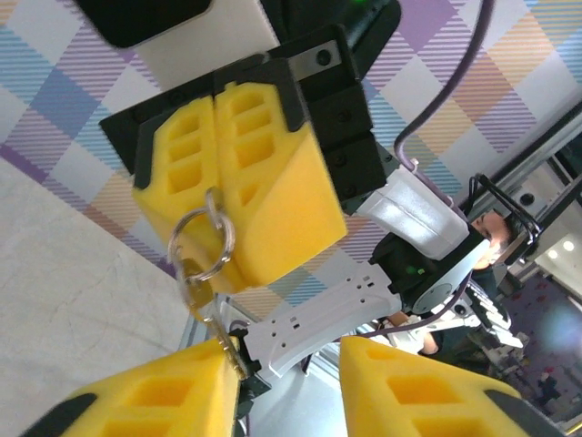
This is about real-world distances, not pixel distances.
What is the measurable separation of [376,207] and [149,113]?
0.217m

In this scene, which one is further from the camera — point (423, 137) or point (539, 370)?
point (539, 370)

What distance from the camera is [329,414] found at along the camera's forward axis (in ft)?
2.454

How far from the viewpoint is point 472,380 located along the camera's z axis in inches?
2.61

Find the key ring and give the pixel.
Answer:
[202,238]

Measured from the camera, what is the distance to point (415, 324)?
0.442 m

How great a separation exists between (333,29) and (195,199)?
9.6 cm

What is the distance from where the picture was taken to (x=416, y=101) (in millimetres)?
644

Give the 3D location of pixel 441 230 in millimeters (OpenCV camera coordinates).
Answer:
(161, 11, 367)

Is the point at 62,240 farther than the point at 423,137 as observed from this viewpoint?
No

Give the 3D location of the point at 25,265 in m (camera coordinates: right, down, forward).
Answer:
(-0.353, 0.062, 0.478)

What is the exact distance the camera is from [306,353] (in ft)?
1.430

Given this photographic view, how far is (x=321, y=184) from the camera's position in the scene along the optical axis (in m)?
0.088

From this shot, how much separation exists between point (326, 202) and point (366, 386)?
0.043 meters

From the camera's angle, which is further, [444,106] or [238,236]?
[444,106]

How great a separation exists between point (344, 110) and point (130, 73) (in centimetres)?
59.0

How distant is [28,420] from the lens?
13.98 inches

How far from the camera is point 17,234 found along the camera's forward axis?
1.660ft
